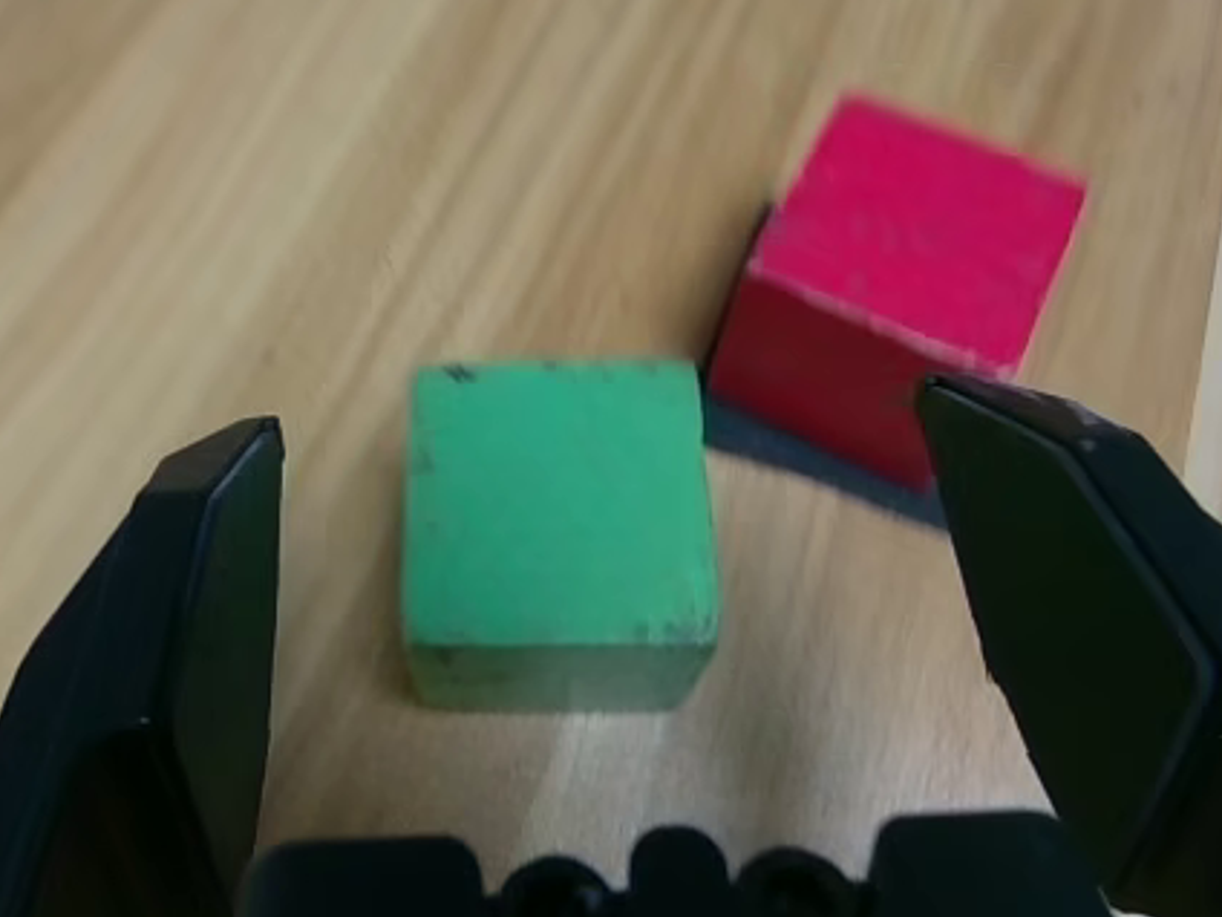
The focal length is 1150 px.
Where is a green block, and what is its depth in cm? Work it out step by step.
Location: (563, 572)
Opposite edges: (404, 534), (713, 534)
Size in pixels = 713 - 404 = 309 px
Actual size: about 4.0 cm
Distance = focal length * actual size / size in pixels = 1150 * 4.0 / 309 = 14.9 cm
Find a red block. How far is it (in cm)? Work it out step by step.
Location: (909, 255)
Opposite edges: (825, 448), (959, 135)
Size in pixels = sqrt((959 - 825)^2 + (448 - 135)^2) = 340 px
Actual size: about 5.3 cm
Distance = focal length * actual size / size in pixels = 1150 * 5.3 / 340 = 17.9 cm
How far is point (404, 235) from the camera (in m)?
0.218
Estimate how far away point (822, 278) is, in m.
0.165
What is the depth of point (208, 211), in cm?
22.2
